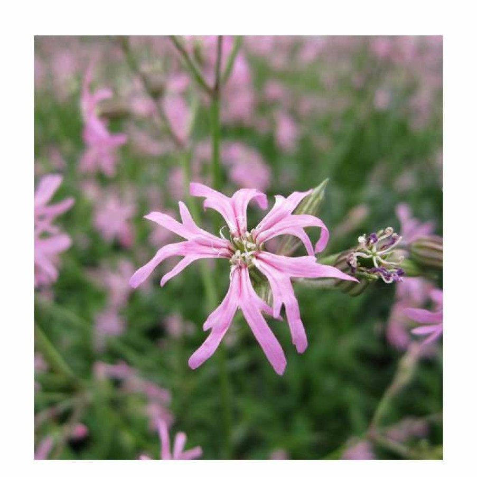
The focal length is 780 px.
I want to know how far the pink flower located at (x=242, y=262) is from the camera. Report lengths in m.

0.127 metres

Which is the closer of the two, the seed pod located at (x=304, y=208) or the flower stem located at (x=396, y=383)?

The seed pod

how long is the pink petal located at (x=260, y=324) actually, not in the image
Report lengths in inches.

0.7 inches

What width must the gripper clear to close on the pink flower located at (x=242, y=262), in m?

0.033 metres

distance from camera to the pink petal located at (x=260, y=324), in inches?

4.7 inches

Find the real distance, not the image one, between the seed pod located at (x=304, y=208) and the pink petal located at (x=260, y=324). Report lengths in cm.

2.6 centimetres

